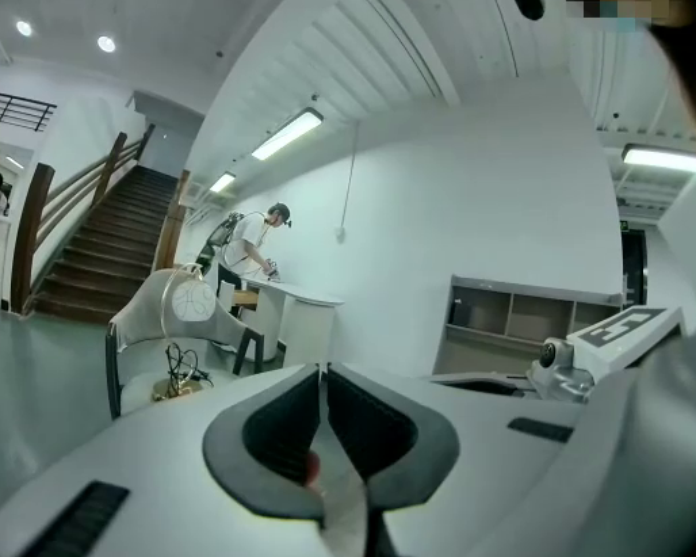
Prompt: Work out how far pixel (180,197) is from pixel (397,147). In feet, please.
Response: 11.8 ft.

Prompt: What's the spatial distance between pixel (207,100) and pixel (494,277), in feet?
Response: 19.8 ft.

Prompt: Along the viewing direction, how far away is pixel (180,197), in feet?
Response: 9.0 ft.

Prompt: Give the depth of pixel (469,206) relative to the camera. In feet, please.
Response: 3.8 ft.

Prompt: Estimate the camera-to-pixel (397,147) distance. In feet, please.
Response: 5.0 ft.

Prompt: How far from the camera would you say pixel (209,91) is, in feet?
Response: 9.2 ft.

